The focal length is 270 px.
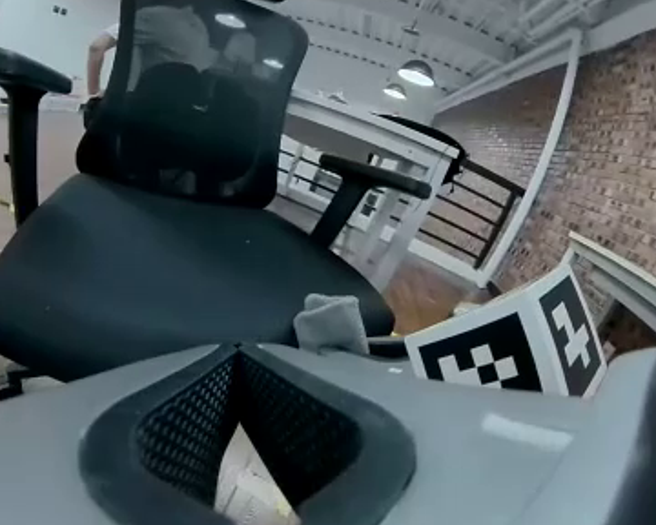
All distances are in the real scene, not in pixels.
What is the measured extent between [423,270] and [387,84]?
15.547ft

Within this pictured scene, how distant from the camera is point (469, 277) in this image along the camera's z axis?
281.2cm

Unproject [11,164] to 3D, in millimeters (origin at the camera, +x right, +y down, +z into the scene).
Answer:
(-377, -108, 175)

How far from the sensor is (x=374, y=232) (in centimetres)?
135.4

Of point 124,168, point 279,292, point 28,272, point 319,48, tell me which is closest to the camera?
point 28,272

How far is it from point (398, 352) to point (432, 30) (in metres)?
4.682

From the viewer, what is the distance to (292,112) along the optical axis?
0.759 m

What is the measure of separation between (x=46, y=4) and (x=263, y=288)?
4.188 metres

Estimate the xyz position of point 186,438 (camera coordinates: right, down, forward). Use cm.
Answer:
(-4.0, 5.8, 7.4)

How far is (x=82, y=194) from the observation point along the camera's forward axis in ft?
0.958

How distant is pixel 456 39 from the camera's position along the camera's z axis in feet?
10.645

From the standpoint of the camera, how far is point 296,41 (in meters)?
0.625

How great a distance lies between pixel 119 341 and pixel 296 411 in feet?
0.568

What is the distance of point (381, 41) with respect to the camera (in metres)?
4.403

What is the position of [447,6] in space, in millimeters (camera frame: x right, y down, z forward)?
(1893, -3189, 2822)

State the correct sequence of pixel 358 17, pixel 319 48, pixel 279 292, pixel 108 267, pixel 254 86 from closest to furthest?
pixel 108 267
pixel 279 292
pixel 254 86
pixel 358 17
pixel 319 48

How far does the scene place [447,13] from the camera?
298.9cm

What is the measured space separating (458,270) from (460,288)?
445mm

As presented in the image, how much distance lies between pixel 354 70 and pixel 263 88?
5.676 meters

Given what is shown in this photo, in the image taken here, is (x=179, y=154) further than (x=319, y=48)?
No

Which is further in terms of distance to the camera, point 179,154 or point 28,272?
point 179,154

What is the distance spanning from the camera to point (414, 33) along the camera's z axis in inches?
122.52

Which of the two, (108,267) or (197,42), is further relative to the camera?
(197,42)
